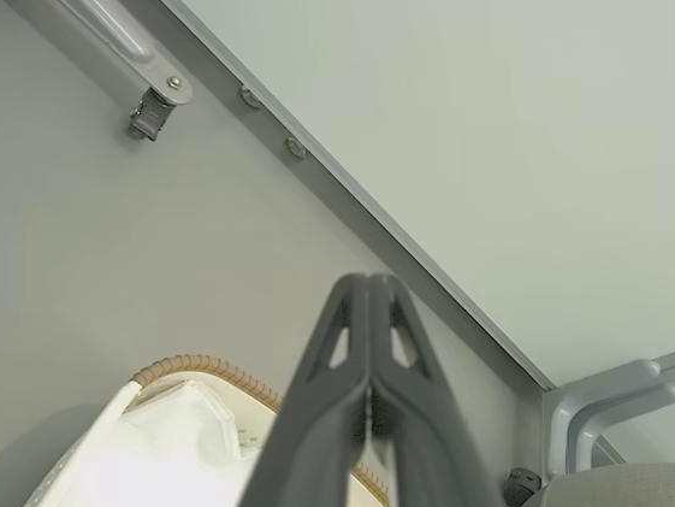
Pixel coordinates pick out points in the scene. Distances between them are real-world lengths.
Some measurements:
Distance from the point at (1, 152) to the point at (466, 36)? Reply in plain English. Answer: Best guess: 48.1 cm.
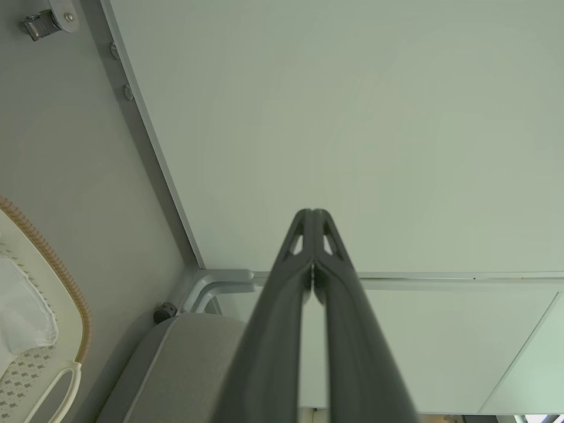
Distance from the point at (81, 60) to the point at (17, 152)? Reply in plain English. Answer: Best guess: 24.1 cm.
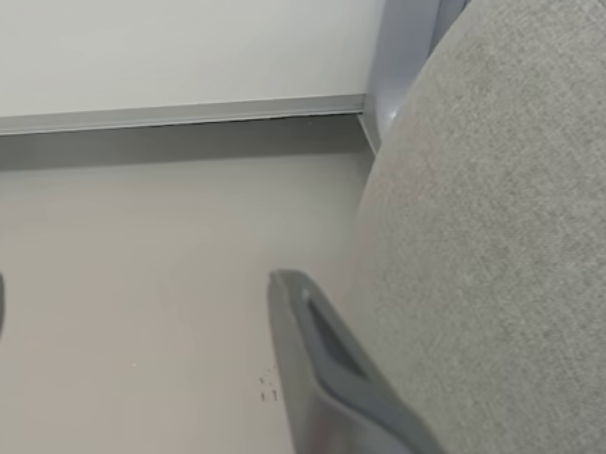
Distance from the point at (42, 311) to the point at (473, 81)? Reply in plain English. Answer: Best guess: 37.9 cm.
